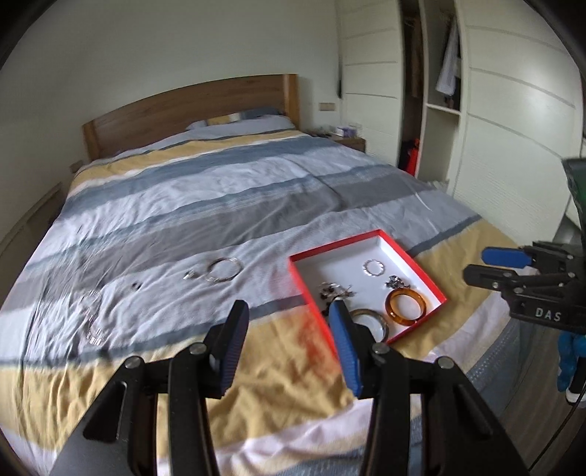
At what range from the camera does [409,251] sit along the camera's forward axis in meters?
0.43

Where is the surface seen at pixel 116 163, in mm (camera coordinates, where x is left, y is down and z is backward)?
(1134, -494, -1083)

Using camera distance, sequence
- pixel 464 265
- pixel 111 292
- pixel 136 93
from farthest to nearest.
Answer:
pixel 136 93 → pixel 464 265 → pixel 111 292

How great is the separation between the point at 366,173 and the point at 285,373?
719mm

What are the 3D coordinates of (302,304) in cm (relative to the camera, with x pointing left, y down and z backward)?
(-1.5, 10.6, -35.0)

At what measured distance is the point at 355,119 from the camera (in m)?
1.84

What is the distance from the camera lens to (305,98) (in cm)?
178.7

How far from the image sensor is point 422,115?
4.118 feet

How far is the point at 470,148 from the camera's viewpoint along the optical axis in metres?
0.93

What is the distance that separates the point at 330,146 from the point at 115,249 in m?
1.06

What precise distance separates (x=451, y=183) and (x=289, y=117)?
1367 mm

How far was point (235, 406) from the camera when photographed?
0.21 meters

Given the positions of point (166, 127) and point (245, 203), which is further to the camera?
point (166, 127)

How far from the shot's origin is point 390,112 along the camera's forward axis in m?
1.42

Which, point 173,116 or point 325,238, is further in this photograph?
point 173,116

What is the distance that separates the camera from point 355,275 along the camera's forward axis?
0.40 m

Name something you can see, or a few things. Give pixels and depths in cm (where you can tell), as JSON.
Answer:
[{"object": "amber bangle", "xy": [405, 311]}, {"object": "silver bangle", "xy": [224, 271]}, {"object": "bed", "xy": [219, 189], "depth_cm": 72.6}, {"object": "pale chain", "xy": [93, 315]}, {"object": "red box", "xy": [309, 289]}, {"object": "twisted silver ring", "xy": [374, 267]}]

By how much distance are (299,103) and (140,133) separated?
54.31 inches
